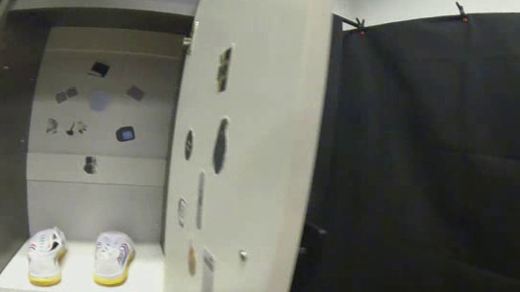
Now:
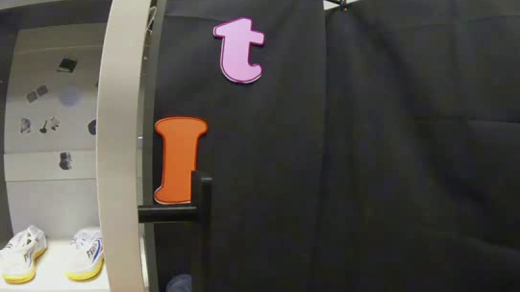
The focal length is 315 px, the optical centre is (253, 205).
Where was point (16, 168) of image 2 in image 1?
[39, 167]
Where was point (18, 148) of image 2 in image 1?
[43, 147]
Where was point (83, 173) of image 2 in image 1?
[107, 178]
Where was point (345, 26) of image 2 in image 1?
[361, 50]
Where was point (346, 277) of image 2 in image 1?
[339, 290]
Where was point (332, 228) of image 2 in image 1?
[329, 243]
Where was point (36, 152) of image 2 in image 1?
[60, 153]
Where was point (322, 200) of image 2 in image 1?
[322, 216]
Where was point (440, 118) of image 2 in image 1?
[443, 149]
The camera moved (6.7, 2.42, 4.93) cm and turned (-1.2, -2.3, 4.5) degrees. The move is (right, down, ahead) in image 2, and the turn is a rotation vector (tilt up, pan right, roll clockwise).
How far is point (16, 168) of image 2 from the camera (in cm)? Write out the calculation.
Match in image 1: (39, 167)
Lens distortion: too large to triangulate
Estimated depth ≈ 57.1 cm
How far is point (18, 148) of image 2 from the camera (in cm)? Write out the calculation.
Match in image 1: (43, 147)
Lens distortion: too large to triangulate
Estimated depth ≈ 56.4 cm
